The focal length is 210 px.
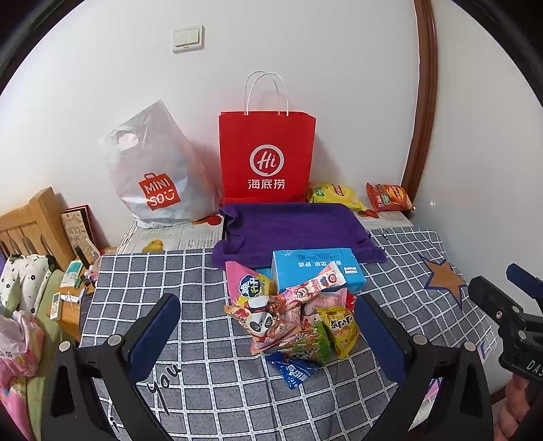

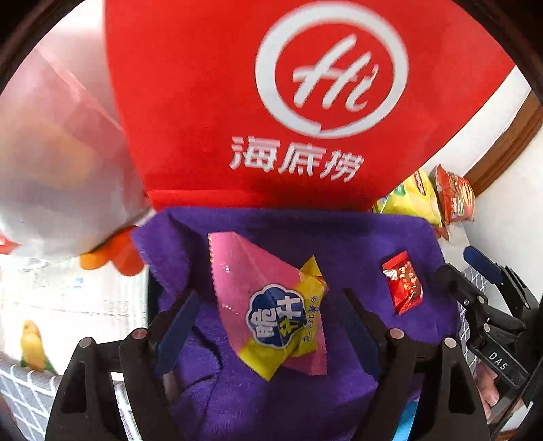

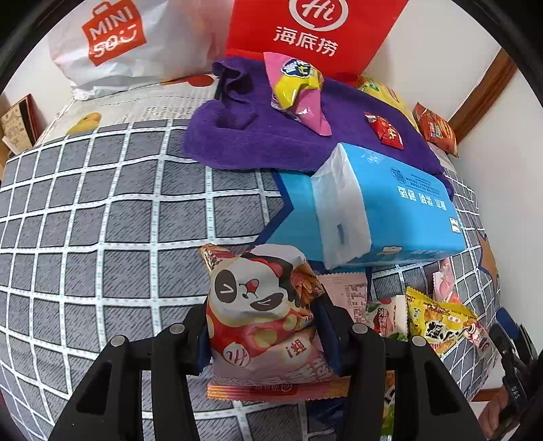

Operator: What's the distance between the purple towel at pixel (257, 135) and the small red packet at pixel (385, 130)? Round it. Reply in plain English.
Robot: A string stretched from the purple towel at pixel (257, 135) to the small red packet at pixel (385, 130) would measure 0.23 m.
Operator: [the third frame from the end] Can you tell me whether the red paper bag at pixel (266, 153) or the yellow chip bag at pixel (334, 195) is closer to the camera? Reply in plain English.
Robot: Of the yellow chip bag at pixel (334, 195) and the red paper bag at pixel (266, 153), the one nearer the lens is the red paper bag.
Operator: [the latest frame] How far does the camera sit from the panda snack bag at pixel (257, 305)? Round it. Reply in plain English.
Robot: Seen from the camera, the panda snack bag at pixel (257, 305) lies at a depth of 0.08 m.
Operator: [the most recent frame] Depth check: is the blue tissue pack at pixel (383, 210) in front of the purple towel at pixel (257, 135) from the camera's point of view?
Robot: yes
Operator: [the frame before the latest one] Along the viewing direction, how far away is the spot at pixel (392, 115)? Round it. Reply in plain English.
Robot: From the lens, the spot at pixel (392, 115) is about 0.10 m away.
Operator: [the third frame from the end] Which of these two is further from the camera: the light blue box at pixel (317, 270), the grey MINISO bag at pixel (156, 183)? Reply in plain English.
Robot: Between the light blue box at pixel (317, 270) and the grey MINISO bag at pixel (156, 183), the greater distance from the camera belongs to the grey MINISO bag.
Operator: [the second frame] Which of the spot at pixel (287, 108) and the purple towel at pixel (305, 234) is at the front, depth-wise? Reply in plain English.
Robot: Looking at the spot at pixel (287, 108) and the purple towel at pixel (305, 234), the camera sits closer to the spot at pixel (287, 108).
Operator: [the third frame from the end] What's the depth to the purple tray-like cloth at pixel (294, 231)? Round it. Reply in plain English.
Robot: The range from the camera to the purple tray-like cloth at pixel (294, 231) is 0.52 m.
